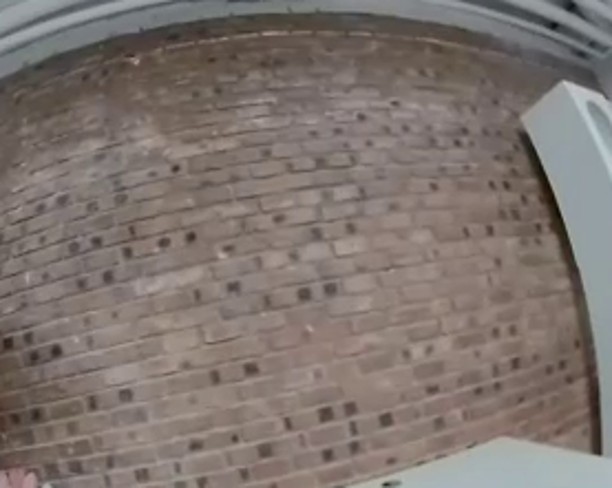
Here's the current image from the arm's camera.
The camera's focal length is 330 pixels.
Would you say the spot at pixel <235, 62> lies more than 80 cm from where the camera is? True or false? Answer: True.
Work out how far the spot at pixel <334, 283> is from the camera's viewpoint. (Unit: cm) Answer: 99.9 cm.
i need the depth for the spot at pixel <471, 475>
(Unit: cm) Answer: 71.7 cm.
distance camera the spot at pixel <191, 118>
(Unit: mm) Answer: 1119 mm.
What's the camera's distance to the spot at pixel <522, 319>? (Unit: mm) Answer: 1136 mm.
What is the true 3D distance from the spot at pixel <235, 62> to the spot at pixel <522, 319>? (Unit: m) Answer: 1.368 m.
